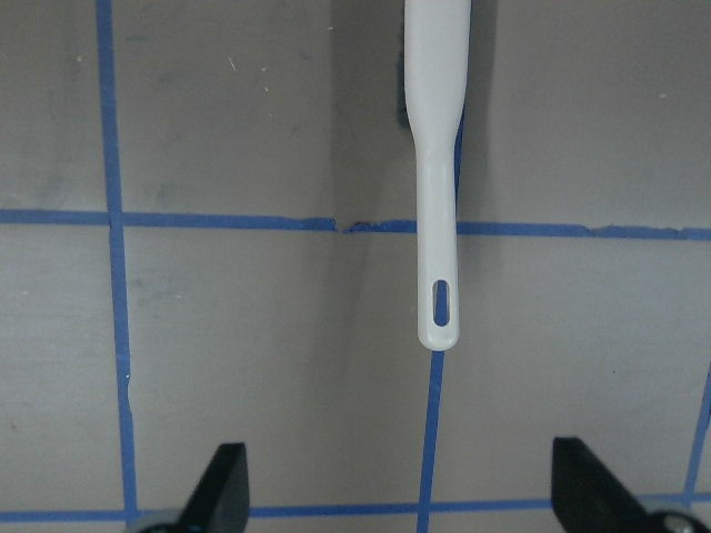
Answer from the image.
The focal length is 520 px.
**Question:** From the camera, how far is the surface at (x=620, y=53)?
**Answer:** approximately 36.3 centimetres

**Question:** From the camera, how far is the surface at (x=457, y=444)?
**Answer:** approximately 42.5 centimetres

**Question:** From the camera, how far is the surface at (x=186, y=64)?
**Answer:** approximately 34.0 centimetres

**Question:** From the camera, how far is the surface at (x=111, y=361)?
**Answer:** approximately 38.2 centimetres

**Question:** From the camera, how far is the surface at (x=471, y=144)?
**Answer:** approximately 36.9 centimetres

**Question:** From the camera, how far is the surface at (x=111, y=402)?
**Answer:** approximately 39.0 centimetres

**Question:** Tell me how far it is between the surface at (x=457, y=444) and the surface at (x=186, y=64).
**Answer:** approximately 35.2 centimetres

